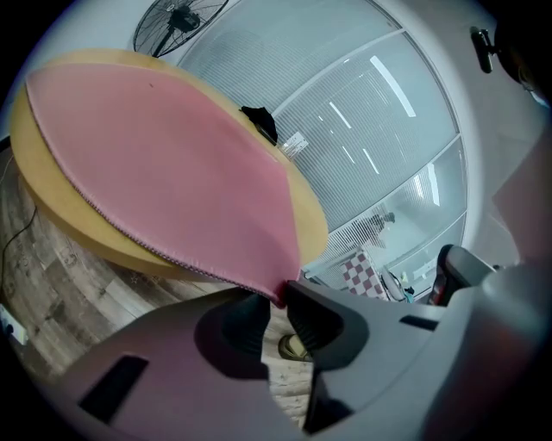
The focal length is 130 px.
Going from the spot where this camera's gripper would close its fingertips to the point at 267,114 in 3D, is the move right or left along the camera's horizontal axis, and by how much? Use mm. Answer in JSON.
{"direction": "left", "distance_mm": 56}

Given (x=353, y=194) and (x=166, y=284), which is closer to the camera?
(x=166, y=284)

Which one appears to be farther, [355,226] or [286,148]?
[355,226]

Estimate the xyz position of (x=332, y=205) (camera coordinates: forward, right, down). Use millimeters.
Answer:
(1049, 476, -130)

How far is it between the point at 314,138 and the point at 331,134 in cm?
12.5

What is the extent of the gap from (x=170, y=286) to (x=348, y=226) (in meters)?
1.402

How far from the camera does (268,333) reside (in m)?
0.778

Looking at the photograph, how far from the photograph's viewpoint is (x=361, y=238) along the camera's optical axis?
46.26 inches

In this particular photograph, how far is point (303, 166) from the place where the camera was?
92.1cm

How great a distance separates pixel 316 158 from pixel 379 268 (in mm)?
1448

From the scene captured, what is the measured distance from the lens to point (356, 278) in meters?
0.935

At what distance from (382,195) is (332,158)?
556 millimetres

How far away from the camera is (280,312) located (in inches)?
37.22

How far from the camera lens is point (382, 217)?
3.372 feet

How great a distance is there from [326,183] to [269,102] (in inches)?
28.18

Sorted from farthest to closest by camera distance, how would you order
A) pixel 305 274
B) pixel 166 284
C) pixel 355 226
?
pixel 305 274 → pixel 355 226 → pixel 166 284

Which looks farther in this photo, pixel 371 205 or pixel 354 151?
pixel 371 205

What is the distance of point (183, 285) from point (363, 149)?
146.7cm

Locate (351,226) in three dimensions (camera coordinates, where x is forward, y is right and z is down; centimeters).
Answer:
(112.5, 70.6, 5.9)

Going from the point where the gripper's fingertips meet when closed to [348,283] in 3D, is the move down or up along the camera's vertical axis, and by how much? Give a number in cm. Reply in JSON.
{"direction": "down", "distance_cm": 48.7}

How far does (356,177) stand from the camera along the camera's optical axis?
89.6 centimetres

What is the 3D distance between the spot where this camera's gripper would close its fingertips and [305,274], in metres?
1.583

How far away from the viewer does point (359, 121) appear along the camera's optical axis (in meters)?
0.681

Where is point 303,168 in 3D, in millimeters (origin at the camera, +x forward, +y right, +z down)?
(928, 202, -394)

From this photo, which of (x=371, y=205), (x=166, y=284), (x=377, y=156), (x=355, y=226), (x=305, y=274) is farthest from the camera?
(x=305, y=274)

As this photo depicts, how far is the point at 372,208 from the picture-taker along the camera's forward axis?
1.003 m

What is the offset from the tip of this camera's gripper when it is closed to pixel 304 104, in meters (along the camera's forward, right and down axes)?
(0.579, 0.177, -0.830)
